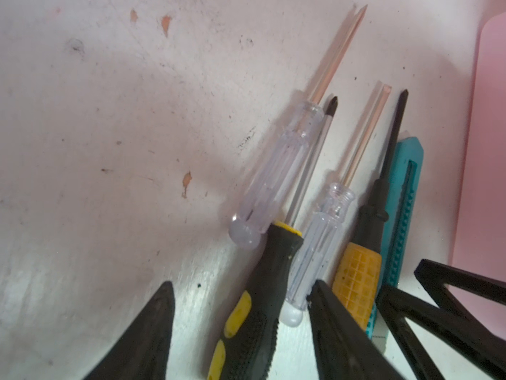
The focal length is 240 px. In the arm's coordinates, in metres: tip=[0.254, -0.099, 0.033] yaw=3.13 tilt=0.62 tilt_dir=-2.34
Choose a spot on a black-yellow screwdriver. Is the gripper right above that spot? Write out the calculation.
Black-yellow screwdriver: at (244, 350)
Going straight down, the gripper lands at: (213, 270)
Gap right in the image: about 0.006 m
Gap up in the image: about -0.026 m
Image right, in the arm's axes = (cos(yaw), sin(yaw)) = (cos(3.13), sin(3.13)) = (-1.000, 0.012)
Image up, in the arm's axes = (-sin(yaw), cos(yaw)) = (-0.012, -1.000)
Move = gap right * image right + gap up * image up = 0.006 * (-1.000, 0.012) + (-0.026) * (-0.012, -1.000) = (-0.006, 0.026) m
Target = tip + move = (0.254, -0.099) + (-0.006, 0.026) = (0.248, -0.073) m
Distance to move = sqrt((-0.006)^2 + 0.026^2) = 0.027 m
Lined up (within 0.02 m)? 0.027 >= 0.02, so no
